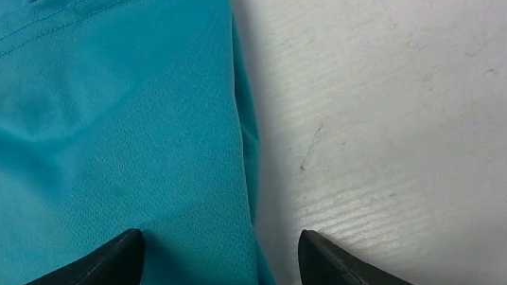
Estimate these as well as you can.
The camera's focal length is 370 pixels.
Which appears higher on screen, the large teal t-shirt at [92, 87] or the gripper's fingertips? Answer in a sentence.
In the frame, the large teal t-shirt at [92, 87] appears higher than the gripper's fingertips.
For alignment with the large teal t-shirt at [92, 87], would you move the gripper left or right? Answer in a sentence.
To line up with the large teal t-shirt, the gripper must shift left.
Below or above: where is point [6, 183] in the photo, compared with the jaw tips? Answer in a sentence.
In the photo, point [6, 183] is above the jaw tips.
